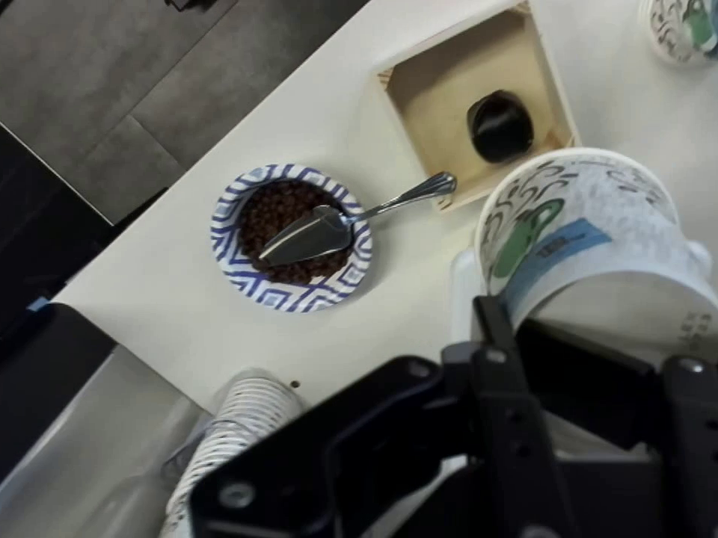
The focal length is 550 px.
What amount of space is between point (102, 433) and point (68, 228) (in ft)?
4.089

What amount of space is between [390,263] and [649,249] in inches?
16.42

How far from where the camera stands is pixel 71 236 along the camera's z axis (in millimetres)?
1640

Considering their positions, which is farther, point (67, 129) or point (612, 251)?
point (67, 129)

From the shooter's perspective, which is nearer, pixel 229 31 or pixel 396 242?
pixel 396 242

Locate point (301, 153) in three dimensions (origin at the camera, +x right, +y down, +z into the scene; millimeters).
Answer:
(-54, -109, 523)

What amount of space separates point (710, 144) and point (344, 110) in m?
0.336

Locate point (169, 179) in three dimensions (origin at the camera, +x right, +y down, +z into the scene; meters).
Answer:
(-0.510, -0.242, 1.531)

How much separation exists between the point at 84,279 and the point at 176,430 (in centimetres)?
19.2

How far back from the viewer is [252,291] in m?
0.554

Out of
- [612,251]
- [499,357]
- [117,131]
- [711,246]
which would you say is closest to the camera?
[499,357]

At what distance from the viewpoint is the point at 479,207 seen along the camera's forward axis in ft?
1.733

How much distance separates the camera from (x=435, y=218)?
53.8 centimetres

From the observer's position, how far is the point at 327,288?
1.814ft

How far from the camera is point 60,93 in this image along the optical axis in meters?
1.457

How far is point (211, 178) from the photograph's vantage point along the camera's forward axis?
1.786ft

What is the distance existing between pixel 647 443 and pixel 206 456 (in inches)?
19.80

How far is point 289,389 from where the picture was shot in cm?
64.6

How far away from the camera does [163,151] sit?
1497mm

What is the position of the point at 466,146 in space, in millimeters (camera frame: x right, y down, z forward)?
(99, -114, 501)

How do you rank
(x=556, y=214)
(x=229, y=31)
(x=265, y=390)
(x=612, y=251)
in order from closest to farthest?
(x=612, y=251)
(x=556, y=214)
(x=265, y=390)
(x=229, y=31)

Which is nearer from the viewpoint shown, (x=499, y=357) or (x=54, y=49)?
(x=499, y=357)

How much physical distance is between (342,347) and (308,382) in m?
0.065
